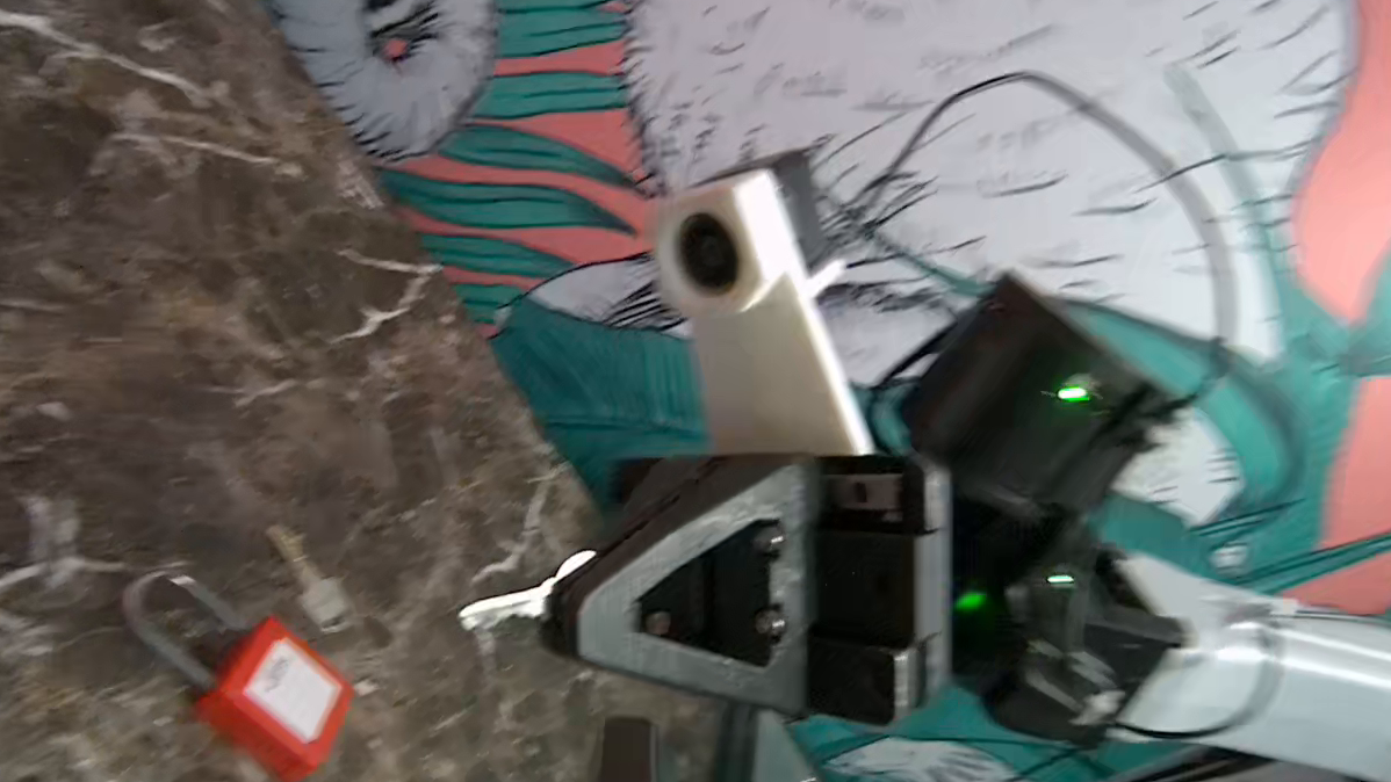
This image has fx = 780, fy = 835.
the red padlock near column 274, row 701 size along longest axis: 9.1 cm
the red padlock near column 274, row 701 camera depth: 28.5 cm
